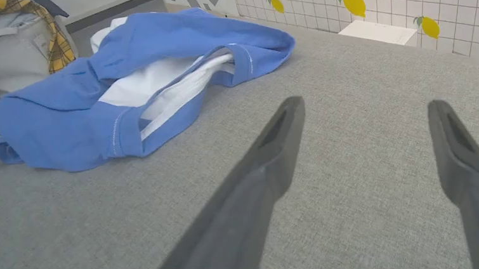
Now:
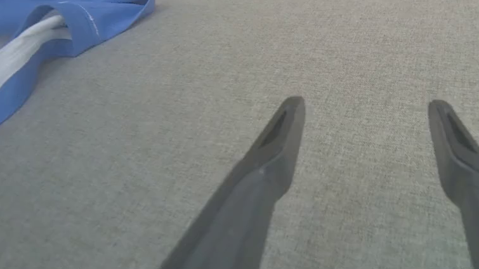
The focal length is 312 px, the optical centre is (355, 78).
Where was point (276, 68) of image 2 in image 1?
[405, 139]
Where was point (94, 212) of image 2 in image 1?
[278, 227]
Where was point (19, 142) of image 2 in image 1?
[201, 154]
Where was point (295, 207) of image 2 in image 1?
[437, 260]
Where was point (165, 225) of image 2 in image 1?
[338, 251]
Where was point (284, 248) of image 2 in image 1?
out of view
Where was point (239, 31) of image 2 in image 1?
[367, 96]
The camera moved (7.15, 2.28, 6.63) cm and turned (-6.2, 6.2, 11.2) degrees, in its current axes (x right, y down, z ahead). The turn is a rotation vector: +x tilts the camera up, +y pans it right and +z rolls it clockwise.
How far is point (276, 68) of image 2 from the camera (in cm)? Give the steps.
In image 1: (405, 139)
Lens distortion: small
Without the rotation = (405, 139) rotated by (6.2, -6.2, -11.2) degrees = (378, 97)
Parallax in x = 378 − 276 = 102 px
Pixels from centre = 378 − 355 = 23 px
Depth = (focal length × move right − pixels from centre × move ahead) / parallax = (312 × 7.15 − 23 × 6.63) / 102 = (2230.8 − 152.49) / 102 = 2078.31 / 102 = 20.4 cm
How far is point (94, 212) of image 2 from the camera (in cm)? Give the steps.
In image 1: (278, 227)
Lens distortion: too large to triangulate
Estimated depth ≈ 14.7 cm
